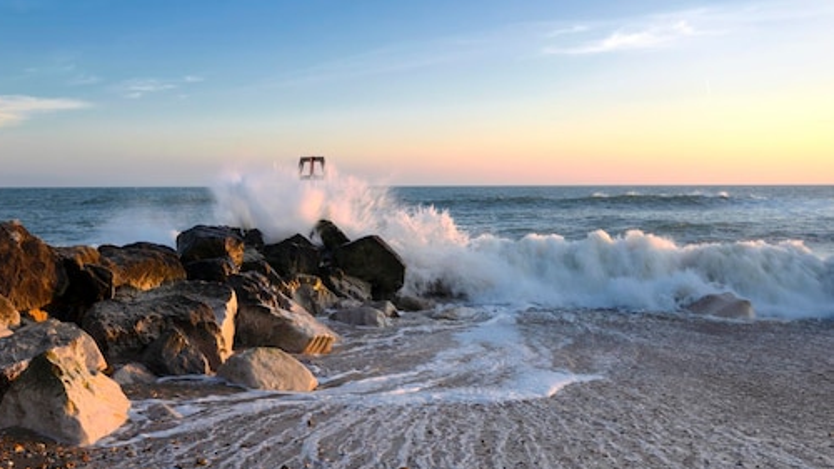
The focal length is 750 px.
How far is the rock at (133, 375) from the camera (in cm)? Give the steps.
Endpoints: (112, 377), (151, 372)
Real size ≈ 33.3 cm
Apparent size = √((151 − 112)² + (377 − 372)²) = 39 px
Depth = focal length × real size / apparent size = 750 × 33.3 / 39 = 640.4 cm
